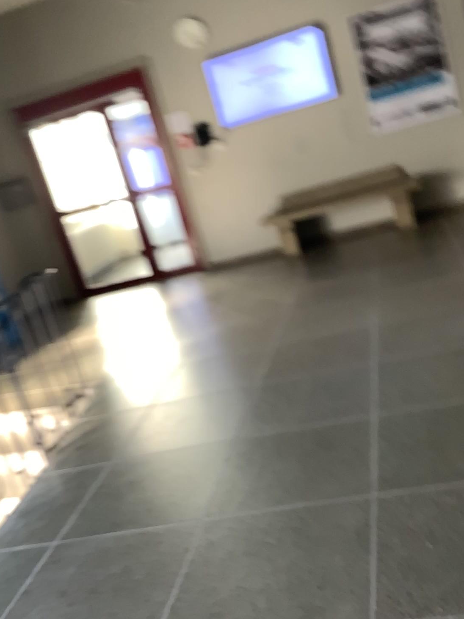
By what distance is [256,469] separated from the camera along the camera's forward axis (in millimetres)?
3020

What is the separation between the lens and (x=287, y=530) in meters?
2.50

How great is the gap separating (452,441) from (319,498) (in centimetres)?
60

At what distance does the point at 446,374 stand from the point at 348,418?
0.57 meters

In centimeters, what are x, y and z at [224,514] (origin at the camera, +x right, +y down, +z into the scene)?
(-3, 82, 274)

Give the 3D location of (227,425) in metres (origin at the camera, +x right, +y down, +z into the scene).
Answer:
(-0.02, 0.61, 3.58)

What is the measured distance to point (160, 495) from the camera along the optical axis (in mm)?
3064

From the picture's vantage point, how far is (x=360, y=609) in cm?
202

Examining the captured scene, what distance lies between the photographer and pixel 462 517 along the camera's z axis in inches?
89.9

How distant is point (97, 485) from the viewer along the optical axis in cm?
336

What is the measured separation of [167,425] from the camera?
3.82m

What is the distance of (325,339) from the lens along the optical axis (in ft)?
14.3

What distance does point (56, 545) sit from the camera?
9.50ft

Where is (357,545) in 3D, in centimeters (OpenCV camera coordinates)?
(42, 79, 230)
